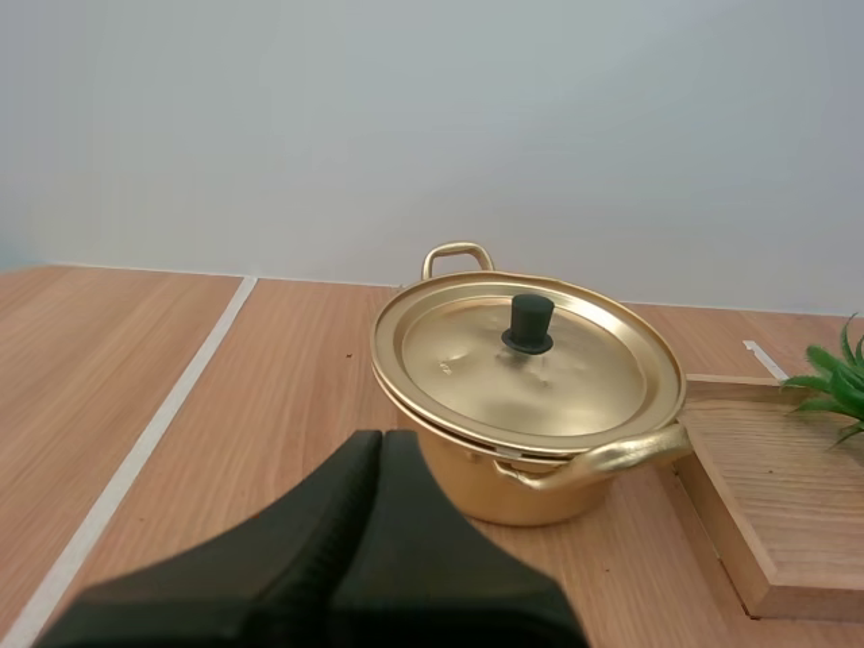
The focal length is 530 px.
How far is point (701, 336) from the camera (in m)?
0.460
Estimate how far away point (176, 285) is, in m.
0.469
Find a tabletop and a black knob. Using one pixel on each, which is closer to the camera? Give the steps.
Tabletop: pixel (150, 429), depth ≈ 31.5 cm
Black knob: pixel (528, 324), depth ≈ 27.3 cm
Compare the depths: 27.3 < 31.5
Answer: black knob
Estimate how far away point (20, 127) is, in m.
0.419
